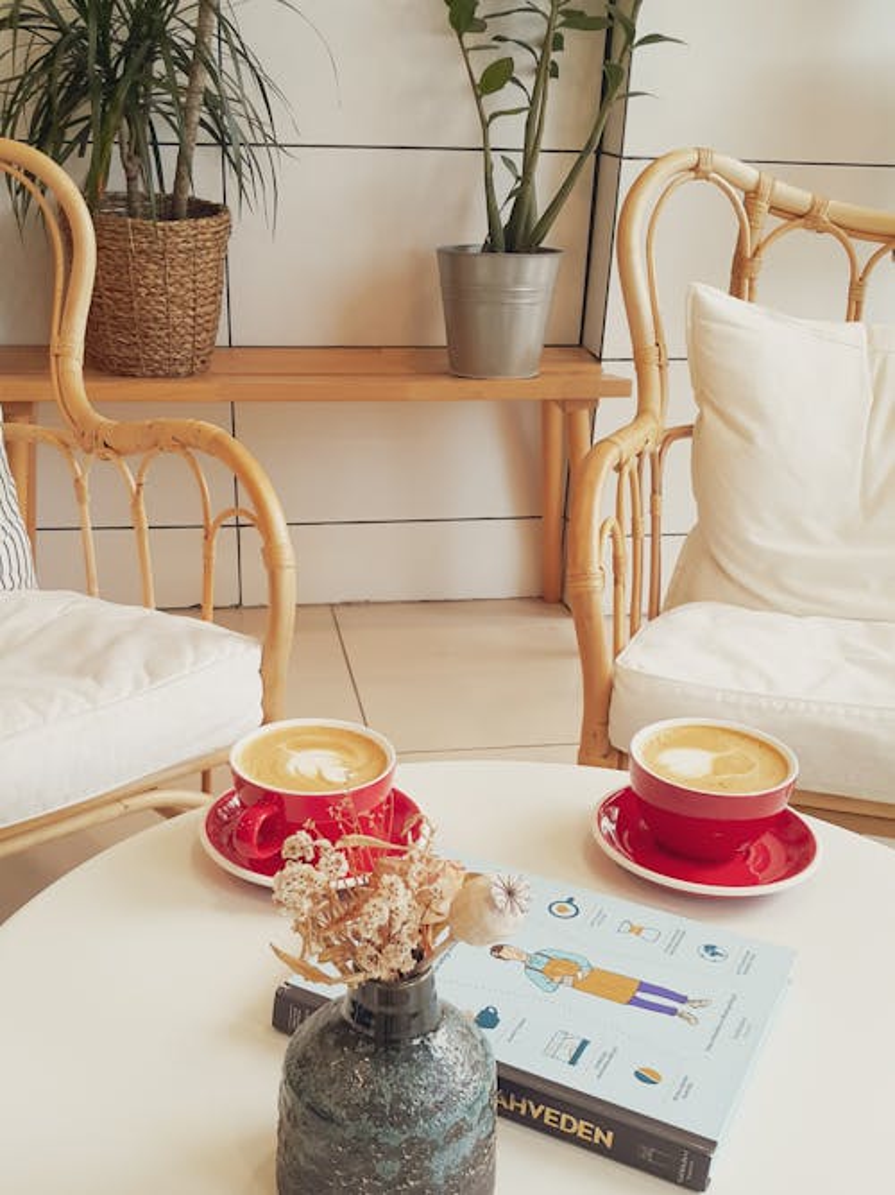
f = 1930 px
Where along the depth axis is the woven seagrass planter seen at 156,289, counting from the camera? Its depth is about 248.4 cm.
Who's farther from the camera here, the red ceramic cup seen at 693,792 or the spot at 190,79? The spot at 190,79 lies farther out.
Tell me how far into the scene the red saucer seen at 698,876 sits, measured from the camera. Close to 134.4 cm.
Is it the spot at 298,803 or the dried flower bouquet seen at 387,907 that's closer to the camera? The dried flower bouquet seen at 387,907 is closest.
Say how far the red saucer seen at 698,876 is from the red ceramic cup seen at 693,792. Close to 5.9 cm.
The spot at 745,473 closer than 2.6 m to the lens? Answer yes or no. yes
